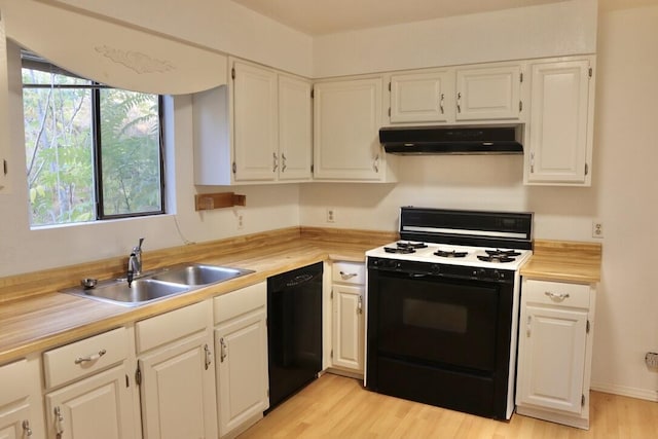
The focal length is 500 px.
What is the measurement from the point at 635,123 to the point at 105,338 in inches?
125

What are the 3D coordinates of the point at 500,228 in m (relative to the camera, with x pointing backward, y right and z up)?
(-3.33, 1.14, -0.06)

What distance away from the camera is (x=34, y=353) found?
1.67 metres

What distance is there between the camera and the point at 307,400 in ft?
10.3

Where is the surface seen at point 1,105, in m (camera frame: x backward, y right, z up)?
(-1.80, -1.18, 0.41)

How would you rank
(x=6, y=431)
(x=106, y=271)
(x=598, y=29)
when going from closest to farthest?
(x=6, y=431), (x=106, y=271), (x=598, y=29)

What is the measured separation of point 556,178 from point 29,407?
2.88 metres

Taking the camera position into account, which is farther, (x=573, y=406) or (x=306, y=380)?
(x=306, y=380)

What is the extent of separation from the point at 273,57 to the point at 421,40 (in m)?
0.98

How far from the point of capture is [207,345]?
2414 millimetres

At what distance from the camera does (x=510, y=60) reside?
3.07 metres

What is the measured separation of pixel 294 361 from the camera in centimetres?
310

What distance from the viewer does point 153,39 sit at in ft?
8.16

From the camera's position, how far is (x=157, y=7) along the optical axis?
245 centimetres

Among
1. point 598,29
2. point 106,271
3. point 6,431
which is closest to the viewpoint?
point 6,431

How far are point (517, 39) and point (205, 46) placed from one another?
186cm

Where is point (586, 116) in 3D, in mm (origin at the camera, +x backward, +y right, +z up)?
(-2934, 1511, 603)

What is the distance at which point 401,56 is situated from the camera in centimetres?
338

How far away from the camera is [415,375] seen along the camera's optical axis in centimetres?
309

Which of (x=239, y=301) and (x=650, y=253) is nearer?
(x=239, y=301)

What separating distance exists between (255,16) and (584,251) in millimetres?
2565

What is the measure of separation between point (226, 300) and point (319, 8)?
184 cm
